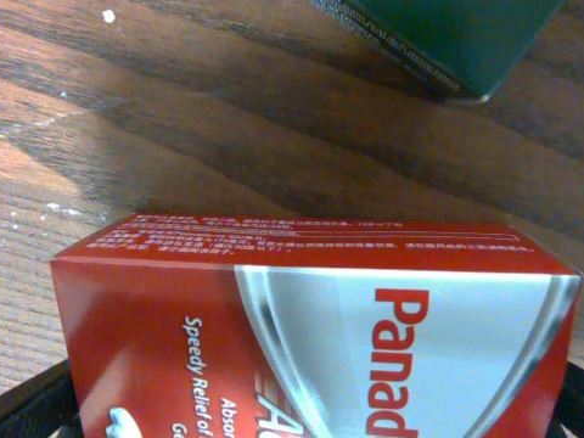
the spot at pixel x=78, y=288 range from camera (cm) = 6.6
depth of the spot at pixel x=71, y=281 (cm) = 6.5
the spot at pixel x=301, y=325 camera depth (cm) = 6.3
